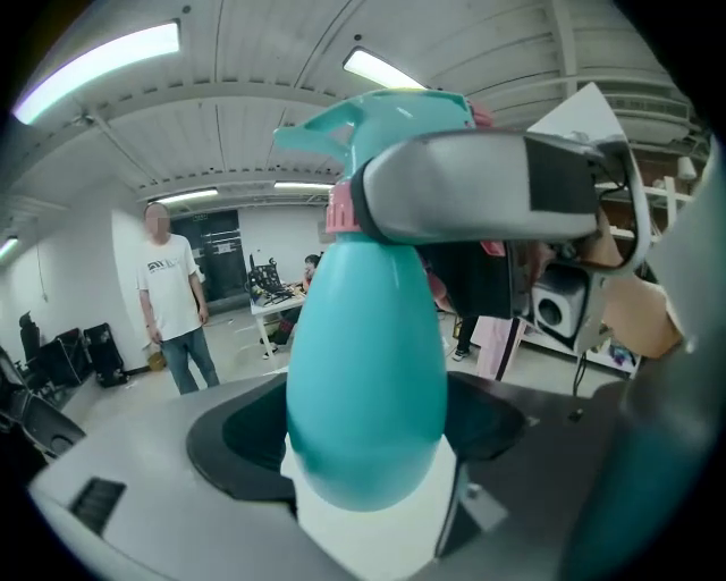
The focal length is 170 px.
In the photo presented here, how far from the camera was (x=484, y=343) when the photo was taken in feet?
3.243

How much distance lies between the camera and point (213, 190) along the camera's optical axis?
2.098m

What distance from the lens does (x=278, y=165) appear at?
271.5cm

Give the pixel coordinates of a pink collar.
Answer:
(337,211)

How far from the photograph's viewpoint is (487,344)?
3.254 ft

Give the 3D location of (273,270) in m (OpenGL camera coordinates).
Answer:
(-0.881, 0.192, -1.612)

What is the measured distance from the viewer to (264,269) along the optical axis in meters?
1.641

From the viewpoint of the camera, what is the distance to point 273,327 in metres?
2.656

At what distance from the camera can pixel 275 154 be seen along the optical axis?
2.321m

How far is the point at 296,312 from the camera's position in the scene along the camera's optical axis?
224.4cm
